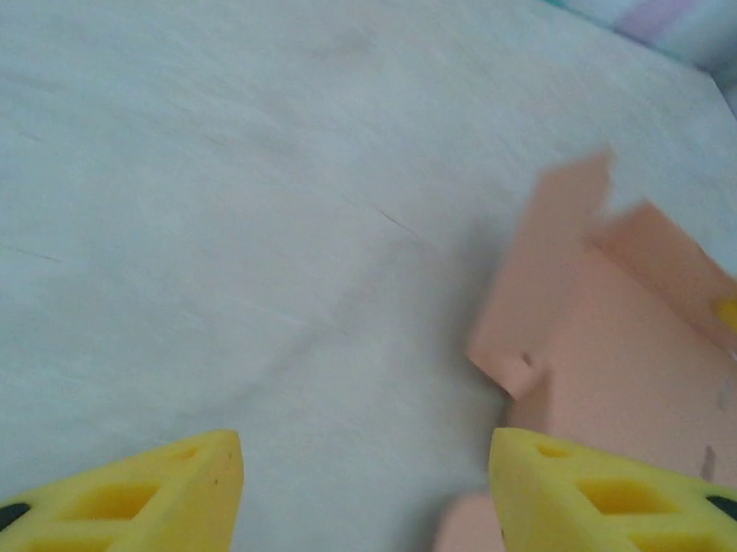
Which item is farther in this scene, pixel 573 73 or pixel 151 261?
pixel 573 73

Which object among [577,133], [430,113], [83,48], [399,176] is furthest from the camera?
[577,133]

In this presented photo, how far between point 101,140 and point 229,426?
0.392 ft

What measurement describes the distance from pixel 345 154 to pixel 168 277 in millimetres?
111

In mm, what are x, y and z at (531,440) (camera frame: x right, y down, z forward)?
(29, 30, 83)

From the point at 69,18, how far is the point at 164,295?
0.421 feet

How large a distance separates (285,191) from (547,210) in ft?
0.380

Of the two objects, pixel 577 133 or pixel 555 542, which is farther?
pixel 577 133

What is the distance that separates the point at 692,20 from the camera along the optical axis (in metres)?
0.562

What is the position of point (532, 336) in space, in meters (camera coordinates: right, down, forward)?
(0.067, 0.025, 0.189)

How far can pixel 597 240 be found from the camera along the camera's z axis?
254 millimetres

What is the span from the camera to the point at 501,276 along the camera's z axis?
7.66 inches

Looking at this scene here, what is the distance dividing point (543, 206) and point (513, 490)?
0.148 metres

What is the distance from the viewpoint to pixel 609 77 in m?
0.449

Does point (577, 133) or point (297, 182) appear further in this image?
point (577, 133)

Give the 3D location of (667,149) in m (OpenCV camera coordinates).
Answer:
(0.290, -0.123, 0.448)

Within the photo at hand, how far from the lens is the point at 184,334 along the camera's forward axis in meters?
0.162

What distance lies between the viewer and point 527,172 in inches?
12.26

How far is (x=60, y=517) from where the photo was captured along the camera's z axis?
0.197 ft

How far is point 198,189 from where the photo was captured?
187 mm

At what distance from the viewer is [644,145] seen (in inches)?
16.75

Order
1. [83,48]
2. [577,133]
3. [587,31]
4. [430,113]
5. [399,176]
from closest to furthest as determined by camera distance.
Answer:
[83,48]
[399,176]
[430,113]
[577,133]
[587,31]

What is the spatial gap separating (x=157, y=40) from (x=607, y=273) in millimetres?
259
